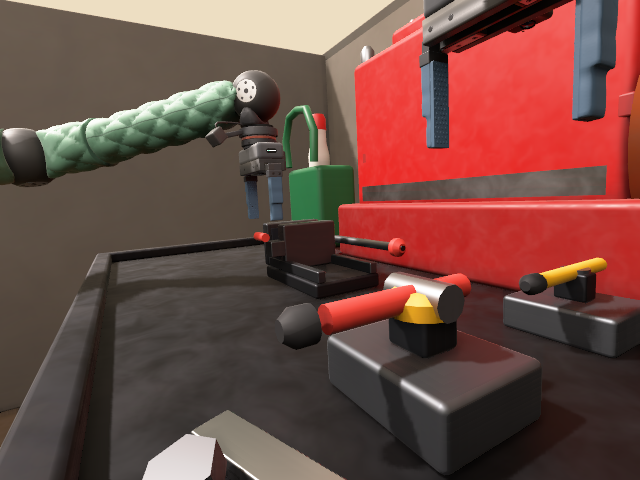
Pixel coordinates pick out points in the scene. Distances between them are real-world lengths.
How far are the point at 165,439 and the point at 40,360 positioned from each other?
2013 mm

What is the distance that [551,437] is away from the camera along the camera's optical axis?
228 mm

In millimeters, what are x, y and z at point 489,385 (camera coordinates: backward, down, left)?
(-213, 89, -104)

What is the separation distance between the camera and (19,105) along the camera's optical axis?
161.8 centimetres

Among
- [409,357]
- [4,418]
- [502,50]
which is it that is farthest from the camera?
[4,418]

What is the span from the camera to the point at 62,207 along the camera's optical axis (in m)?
1.728

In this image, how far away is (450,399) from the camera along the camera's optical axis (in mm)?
200

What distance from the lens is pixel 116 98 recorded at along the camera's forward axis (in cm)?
180.4

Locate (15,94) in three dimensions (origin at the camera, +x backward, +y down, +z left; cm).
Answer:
(-160.8, -67.0, 140.2)

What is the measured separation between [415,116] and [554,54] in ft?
0.881

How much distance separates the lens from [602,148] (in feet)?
1.488

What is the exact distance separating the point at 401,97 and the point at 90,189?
5.553ft

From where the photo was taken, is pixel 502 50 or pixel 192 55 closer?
pixel 502 50

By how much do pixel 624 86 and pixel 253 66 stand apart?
207.6cm

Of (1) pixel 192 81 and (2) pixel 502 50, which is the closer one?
(2) pixel 502 50

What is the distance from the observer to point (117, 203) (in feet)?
6.046

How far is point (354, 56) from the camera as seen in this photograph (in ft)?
6.900

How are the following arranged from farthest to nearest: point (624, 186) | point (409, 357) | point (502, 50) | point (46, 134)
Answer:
point (46, 134) → point (502, 50) → point (624, 186) → point (409, 357)

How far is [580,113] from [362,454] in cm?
25.3

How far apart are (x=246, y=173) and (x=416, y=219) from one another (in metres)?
0.343

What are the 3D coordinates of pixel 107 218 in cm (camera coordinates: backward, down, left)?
(-182.6, -11.2, 111.1)

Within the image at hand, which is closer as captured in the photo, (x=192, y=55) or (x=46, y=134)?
(x=46, y=134)

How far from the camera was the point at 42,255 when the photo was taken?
1.704 meters
